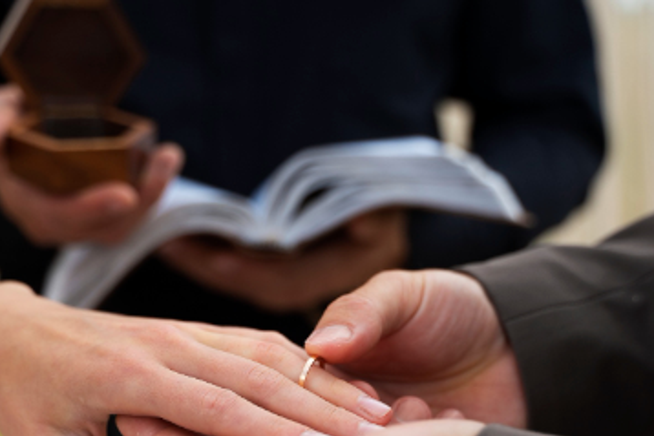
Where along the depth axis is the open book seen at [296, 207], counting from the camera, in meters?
0.759 meters.

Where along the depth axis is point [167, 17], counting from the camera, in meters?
0.817 meters.

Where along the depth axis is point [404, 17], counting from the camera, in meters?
0.833 meters.

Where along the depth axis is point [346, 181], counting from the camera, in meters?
0.737 meters.

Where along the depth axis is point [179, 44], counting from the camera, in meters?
0.824 meters.

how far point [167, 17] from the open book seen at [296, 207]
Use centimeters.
16.4 centimeters.

